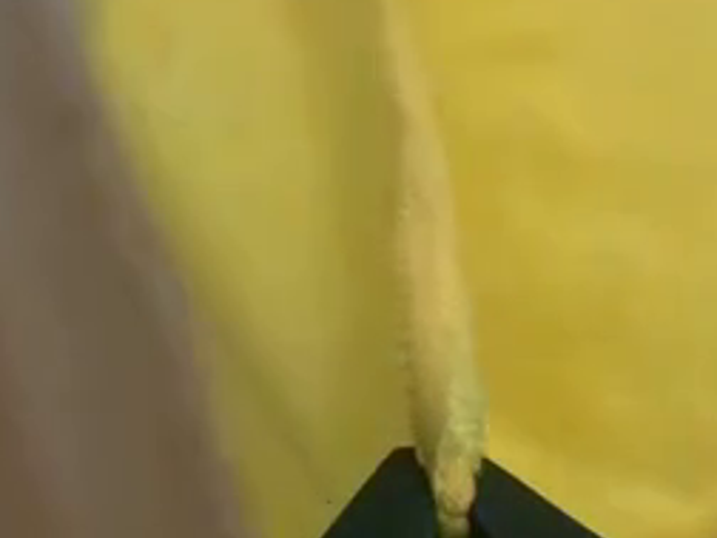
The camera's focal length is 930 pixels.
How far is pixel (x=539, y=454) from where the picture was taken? ~212 mm.
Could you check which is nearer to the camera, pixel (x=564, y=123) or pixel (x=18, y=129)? Pixel (x=564, y=123).
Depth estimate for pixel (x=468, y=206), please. ~235 mm.
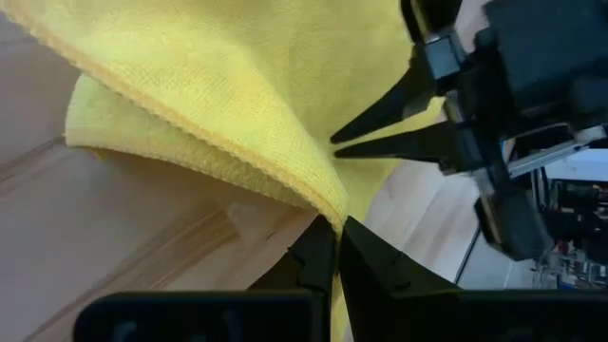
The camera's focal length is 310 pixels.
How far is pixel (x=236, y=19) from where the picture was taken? ~141 mm.
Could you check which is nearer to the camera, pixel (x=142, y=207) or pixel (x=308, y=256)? Pixel (x=308, y=256).
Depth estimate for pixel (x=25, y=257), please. ~101 mm.
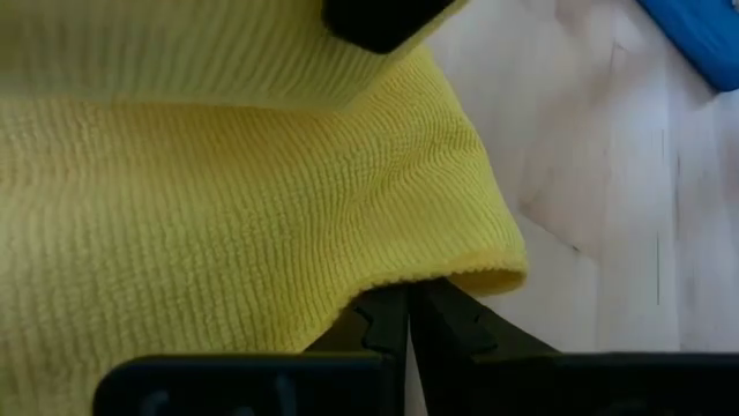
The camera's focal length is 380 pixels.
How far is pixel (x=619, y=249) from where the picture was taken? ~136 mm.
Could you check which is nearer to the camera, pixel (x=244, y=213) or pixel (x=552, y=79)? Pixel (x=244, y=213).
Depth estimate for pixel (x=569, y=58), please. ~171 mm.
